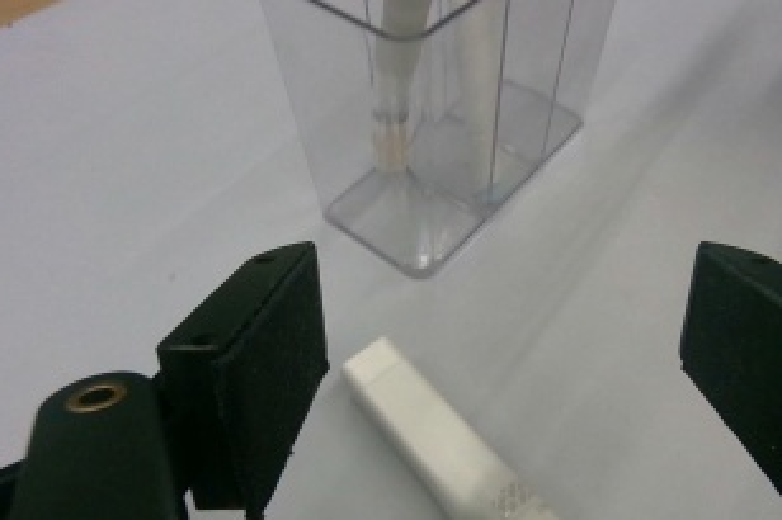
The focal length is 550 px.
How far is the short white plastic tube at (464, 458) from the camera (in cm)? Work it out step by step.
Physical span ≈ 2.1 cm
Edge pixels: (429, 488), (484, 442)
Span in pixels = √((484 - 429)² + (488 - 442)²) = 72 px
Depth = focal length × physical span / span in pixels = 550 × 2.1 / 72 = 16.0 cm
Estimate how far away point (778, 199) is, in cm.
24.8
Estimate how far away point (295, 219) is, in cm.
23.7
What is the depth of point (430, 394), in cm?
17.2
